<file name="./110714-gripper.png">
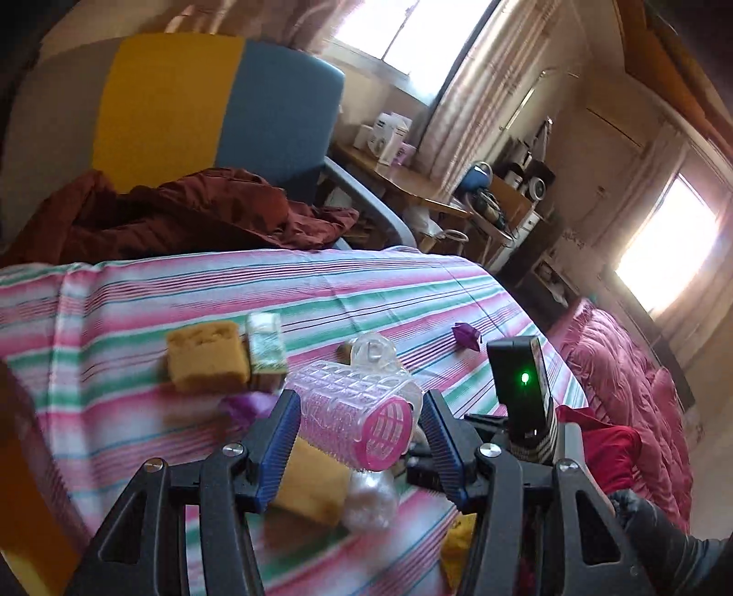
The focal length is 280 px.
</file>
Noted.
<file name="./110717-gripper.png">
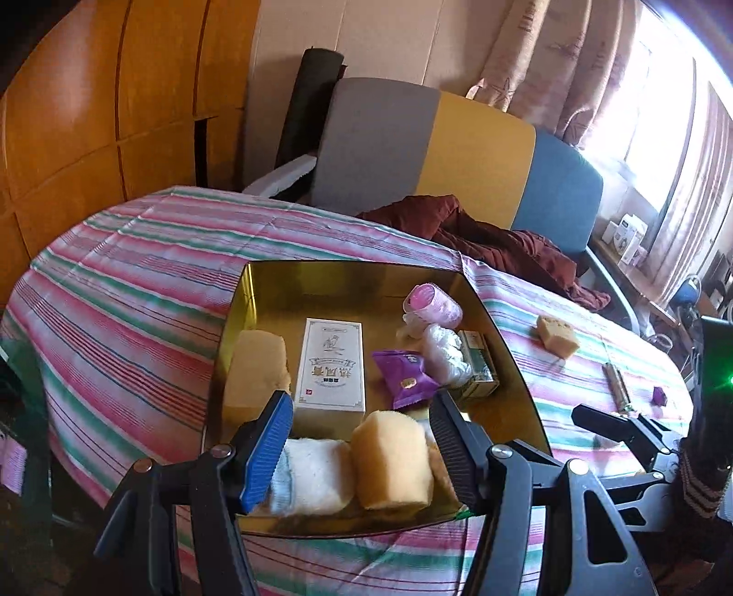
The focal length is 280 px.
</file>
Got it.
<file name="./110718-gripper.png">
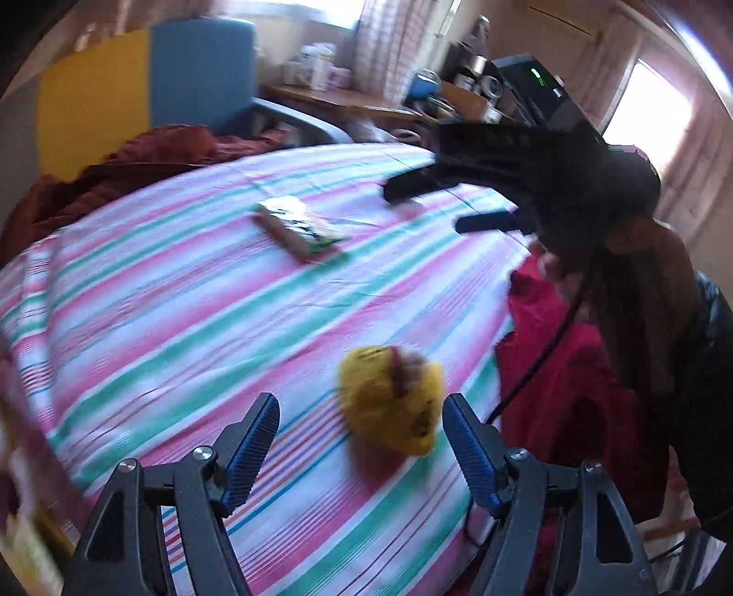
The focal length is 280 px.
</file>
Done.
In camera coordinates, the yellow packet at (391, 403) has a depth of 15.8 centimeters.
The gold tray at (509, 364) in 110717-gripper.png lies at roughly 25.8 centimeters from the camera.
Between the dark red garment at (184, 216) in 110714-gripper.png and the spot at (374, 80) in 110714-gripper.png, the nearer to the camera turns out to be the dark red garment at (184, 216) in 110714-gripper.png.
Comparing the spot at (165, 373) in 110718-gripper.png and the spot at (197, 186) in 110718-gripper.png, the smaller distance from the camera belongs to the spot at (165, 373) in 110718-gripper.png.
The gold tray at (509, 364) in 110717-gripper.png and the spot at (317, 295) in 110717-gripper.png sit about 24.0 centimeters from each other.
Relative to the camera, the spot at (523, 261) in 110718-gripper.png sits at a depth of 38.1 centimeters.
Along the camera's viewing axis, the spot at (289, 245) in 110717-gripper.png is 42.8 centimeters out.
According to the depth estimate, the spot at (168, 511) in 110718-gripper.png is 11.0 centimeters from the camera.
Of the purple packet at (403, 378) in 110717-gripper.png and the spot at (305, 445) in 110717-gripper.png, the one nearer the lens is the spot at (305, 445) in 110717-gripper.png.
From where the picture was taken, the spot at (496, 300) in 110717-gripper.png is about 41.7 centimeters away.
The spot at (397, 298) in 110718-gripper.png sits 27.0 centimeters from the camera.
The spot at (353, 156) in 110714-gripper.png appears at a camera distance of 99.7 centimeters.
